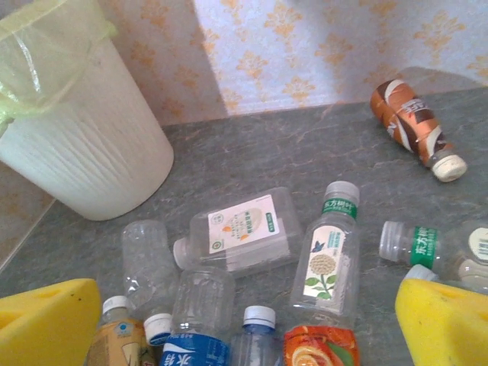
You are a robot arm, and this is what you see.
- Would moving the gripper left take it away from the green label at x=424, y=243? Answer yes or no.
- yes
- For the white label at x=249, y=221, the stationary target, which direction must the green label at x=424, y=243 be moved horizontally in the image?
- left
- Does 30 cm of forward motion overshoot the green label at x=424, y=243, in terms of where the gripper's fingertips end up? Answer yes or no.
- yes
